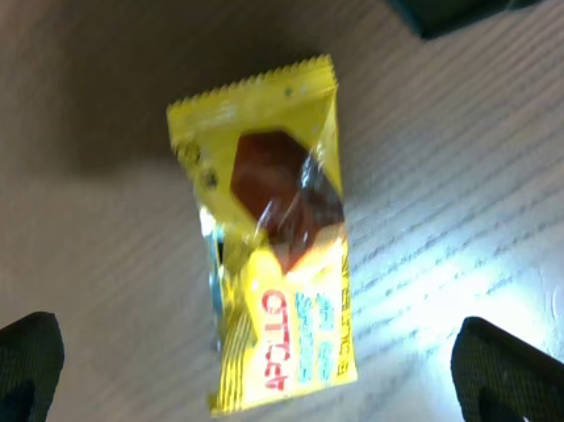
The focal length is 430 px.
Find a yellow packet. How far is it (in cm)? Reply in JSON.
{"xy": [253, 130], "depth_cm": 12.5}
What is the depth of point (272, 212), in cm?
12.6
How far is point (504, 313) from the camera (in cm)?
15.3
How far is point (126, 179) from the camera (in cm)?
15.7
